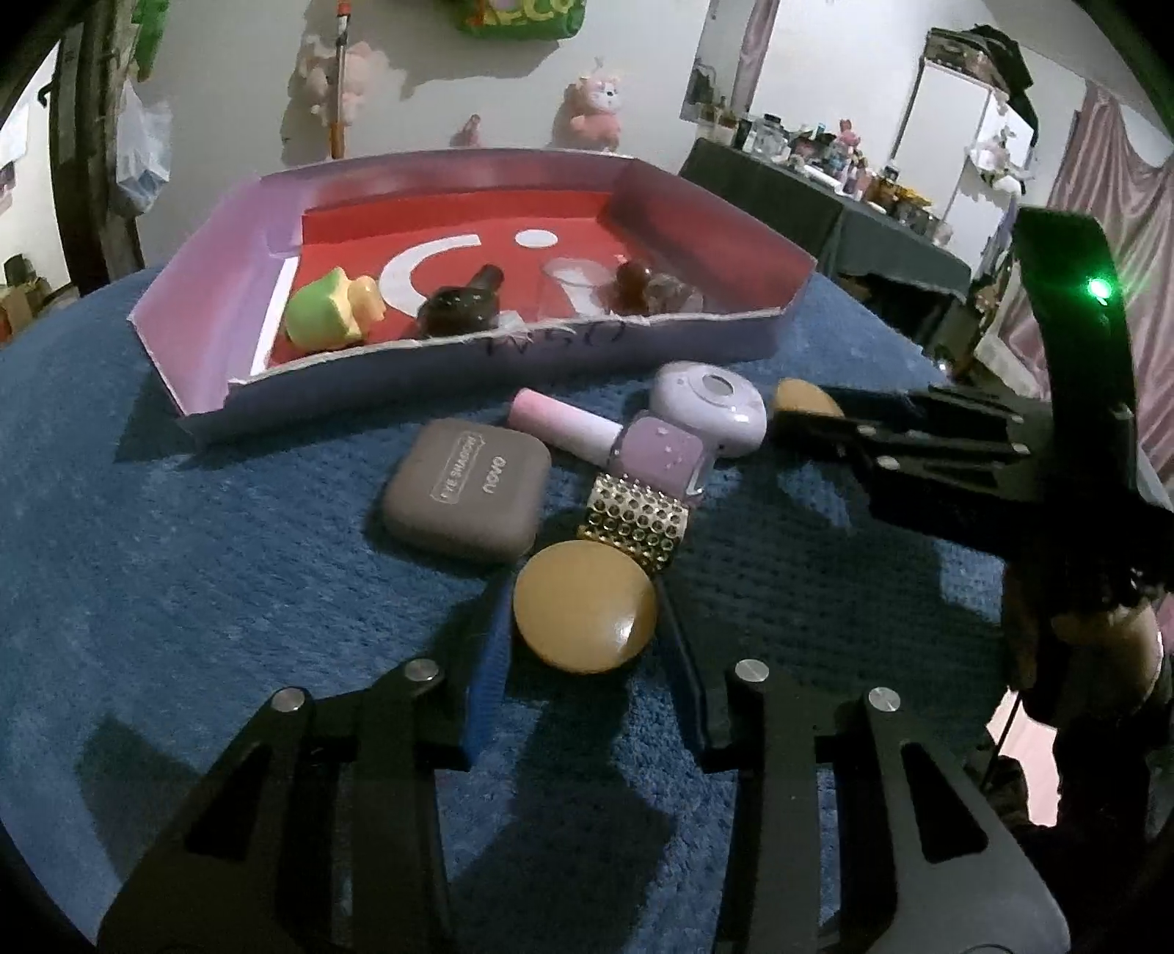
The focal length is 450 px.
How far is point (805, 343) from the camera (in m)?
0.285
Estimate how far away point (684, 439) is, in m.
0.164
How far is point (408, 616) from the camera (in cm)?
12.0
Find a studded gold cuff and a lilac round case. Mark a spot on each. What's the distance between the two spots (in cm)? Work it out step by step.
Studded gold cuff: at (638, 523), depth ≈ 13.0 cm
Lilac round case: at (709, 408), depth ≈ 17.3 cm
Difference across the image ≈ 5.2 cm
Depth difference = 17.3 − 13.0 = 4.3 cm
Distance = √(difference across the image² + depth difference²) = √(5.2² + 4.3²) = 6.7 cm
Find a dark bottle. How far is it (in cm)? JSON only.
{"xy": [459, 304], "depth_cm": 19.4}
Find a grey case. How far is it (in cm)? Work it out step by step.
Position in the image: (465, 489)
Opposite edges: (393, 475), (541, 505)
Size in the image = √((541 − 393)² + (505 − 475)²) = 151 px
Physical size ≈ 4.7 cm
Depth = focal length × physical size / size in the image = 450 × 4.7 / 151 = 14.0 cm
